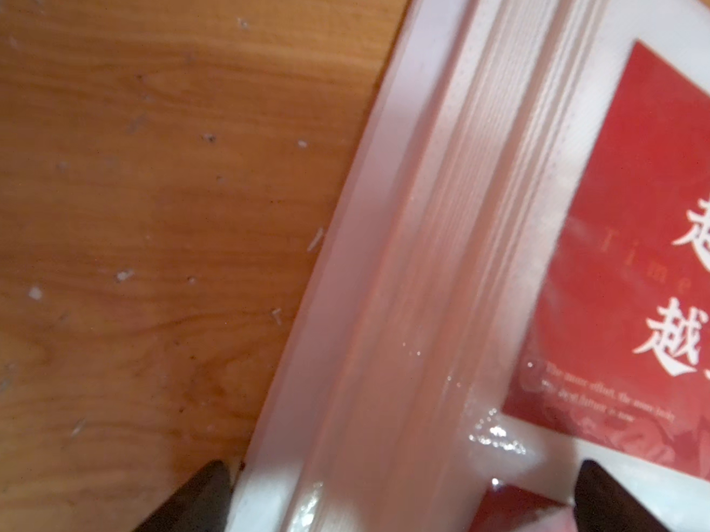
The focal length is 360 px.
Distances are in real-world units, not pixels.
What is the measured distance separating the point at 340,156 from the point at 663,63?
0.091 meters

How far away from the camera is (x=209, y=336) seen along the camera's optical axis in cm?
9.4

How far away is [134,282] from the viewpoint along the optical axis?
9.1cm

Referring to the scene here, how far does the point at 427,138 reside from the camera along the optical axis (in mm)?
94

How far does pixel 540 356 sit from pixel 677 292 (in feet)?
0.143

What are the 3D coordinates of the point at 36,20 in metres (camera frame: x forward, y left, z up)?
(0.087, 0.066, 0.048)

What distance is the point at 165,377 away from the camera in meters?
0.093

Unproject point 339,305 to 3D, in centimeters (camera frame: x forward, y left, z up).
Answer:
(9.4, 0.3, -1.0)

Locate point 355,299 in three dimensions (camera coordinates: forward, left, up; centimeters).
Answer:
(9.4, -0.1, -0.8)

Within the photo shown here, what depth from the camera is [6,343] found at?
89 millimetres

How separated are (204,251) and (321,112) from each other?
42 millimetres

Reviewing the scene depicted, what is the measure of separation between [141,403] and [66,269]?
0.033 meters

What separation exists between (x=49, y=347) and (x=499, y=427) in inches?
4.41

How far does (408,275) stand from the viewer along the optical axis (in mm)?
94

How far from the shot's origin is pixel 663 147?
0.299ft

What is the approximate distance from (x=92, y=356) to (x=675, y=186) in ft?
0.508

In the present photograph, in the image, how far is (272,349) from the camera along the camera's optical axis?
9.5 centimetres

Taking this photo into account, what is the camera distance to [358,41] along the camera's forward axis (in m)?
0.092
